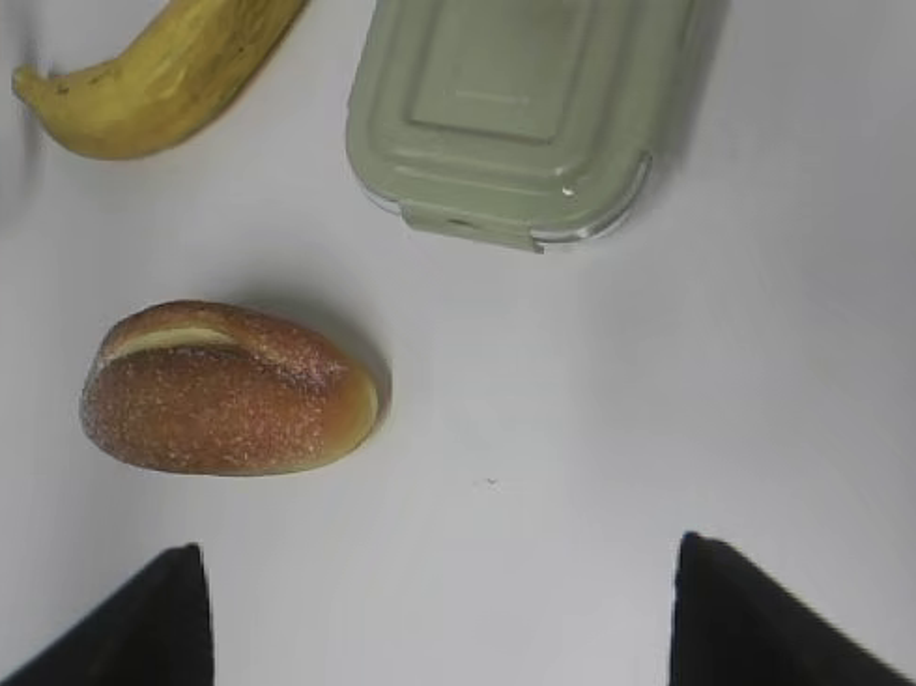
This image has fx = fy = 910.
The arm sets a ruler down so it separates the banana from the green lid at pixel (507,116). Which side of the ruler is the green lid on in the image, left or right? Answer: right
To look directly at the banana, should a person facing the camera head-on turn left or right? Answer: right
